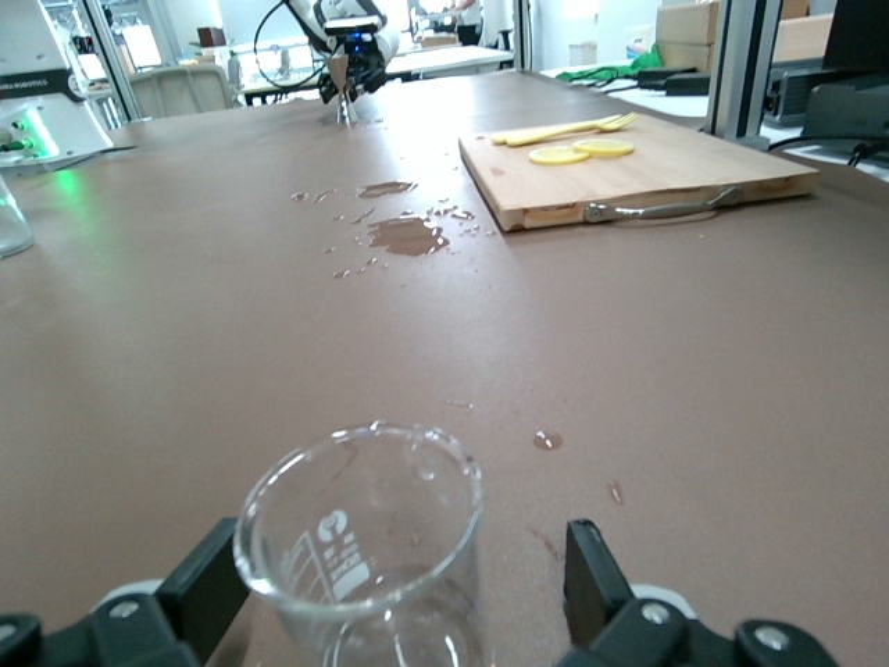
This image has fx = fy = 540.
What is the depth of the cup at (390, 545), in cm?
14.7
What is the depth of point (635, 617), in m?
0.103
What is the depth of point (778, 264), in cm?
30.7
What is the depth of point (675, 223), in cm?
38.2
